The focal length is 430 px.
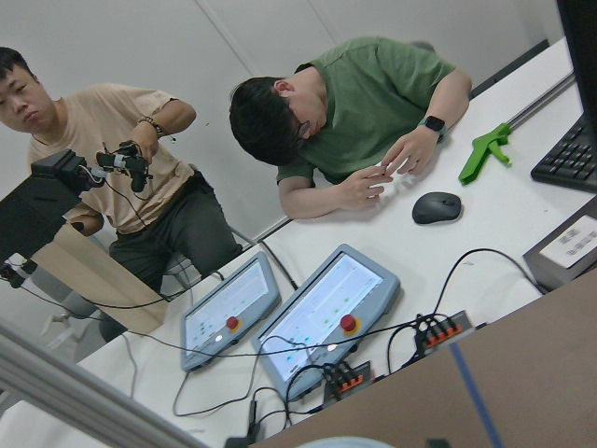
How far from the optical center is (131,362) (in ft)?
4.12

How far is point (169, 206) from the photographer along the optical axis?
1.59 m

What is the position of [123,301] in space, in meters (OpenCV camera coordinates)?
(-0.508, 0.229, 1.244)

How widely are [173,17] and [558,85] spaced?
5.626 ft

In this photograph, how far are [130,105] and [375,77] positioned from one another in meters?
0.85

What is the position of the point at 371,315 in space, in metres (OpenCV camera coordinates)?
(0.127, 0.164, 0.760)

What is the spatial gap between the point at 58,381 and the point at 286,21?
6.465ft

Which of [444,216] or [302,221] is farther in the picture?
[302,221]

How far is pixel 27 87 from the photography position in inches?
52.77

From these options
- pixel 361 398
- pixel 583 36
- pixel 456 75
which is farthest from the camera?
pixel 456 75

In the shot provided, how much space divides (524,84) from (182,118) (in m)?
1.05

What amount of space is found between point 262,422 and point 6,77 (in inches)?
49.15

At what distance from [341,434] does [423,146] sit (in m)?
0.67

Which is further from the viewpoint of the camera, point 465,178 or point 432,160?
point 432,160

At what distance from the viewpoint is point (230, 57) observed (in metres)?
2.13

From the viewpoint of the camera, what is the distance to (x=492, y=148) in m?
0.89

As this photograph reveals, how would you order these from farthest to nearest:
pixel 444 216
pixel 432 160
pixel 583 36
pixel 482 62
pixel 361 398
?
pixel 482 62 > pixel 432 160 > pixel 444 216 > pixel 361 398 > pixel 583 36

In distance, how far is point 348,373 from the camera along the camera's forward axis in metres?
0.69

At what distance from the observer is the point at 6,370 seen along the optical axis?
1.531 ft

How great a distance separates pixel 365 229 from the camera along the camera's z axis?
3.273 feet

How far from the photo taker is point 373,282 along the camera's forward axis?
2.686ft

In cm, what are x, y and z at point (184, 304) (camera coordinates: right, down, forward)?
(-34.5, 24.5, 128.8)

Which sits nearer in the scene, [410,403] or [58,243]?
[410,403]
